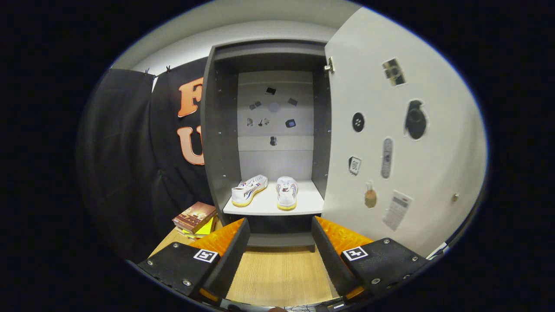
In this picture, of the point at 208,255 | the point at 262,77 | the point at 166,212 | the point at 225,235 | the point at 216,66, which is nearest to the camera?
the point at 208,255

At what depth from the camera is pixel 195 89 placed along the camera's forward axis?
67.7 cm

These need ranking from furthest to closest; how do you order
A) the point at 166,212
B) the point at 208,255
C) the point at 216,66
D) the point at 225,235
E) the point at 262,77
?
1. the point at 166,212
2. the point at 262,77
3. the point at 216,66
4. the point at 225,235
5. the point at 208,255

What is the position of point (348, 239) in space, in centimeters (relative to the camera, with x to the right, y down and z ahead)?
(5.6, 7.4, 9.1)

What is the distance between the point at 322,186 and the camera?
1.652 ft

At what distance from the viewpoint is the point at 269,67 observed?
0.474 meters

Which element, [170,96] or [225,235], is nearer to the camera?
[225,235]

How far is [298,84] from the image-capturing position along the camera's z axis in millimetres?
548

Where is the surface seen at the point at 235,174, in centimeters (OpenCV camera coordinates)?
(-19.6, 6.4, 58.2)

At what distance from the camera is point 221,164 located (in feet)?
1.496

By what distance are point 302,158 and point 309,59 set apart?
48.6 centimetres

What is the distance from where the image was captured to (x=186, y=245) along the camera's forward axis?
68 millimetres

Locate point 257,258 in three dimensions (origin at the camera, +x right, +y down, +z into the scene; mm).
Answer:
(-103, 489, 481)

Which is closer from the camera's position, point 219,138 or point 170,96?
point 219,138

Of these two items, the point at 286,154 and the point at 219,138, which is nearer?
the point at 219,138

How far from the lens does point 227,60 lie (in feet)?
1.111

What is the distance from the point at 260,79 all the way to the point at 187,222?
0.861 m

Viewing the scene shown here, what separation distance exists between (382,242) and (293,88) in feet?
2.158

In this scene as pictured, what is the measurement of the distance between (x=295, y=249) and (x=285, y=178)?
39.4cm

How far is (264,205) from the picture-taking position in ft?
1.507

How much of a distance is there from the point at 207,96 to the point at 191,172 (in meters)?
0.708

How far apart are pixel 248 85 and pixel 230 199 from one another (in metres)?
0.565

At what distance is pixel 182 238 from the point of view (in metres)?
0.503
